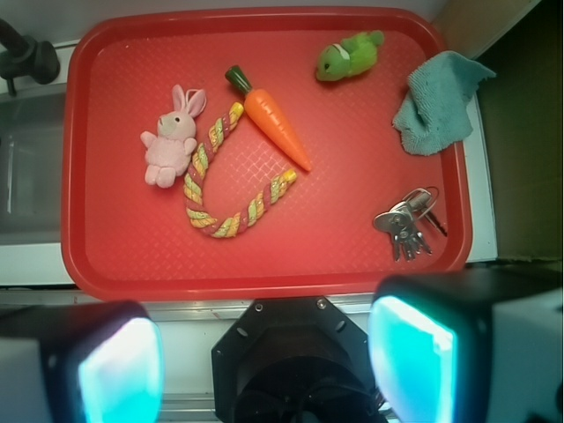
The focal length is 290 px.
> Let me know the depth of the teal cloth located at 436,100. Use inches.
10.9 inches.
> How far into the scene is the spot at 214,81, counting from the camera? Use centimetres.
30.7 centimetres.
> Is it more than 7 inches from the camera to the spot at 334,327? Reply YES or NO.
YES.
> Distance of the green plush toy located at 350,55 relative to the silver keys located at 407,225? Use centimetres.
17.6 centimetres.
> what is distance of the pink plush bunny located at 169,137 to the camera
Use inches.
10.8 inches.
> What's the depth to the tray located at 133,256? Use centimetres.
29.1 centimetres.
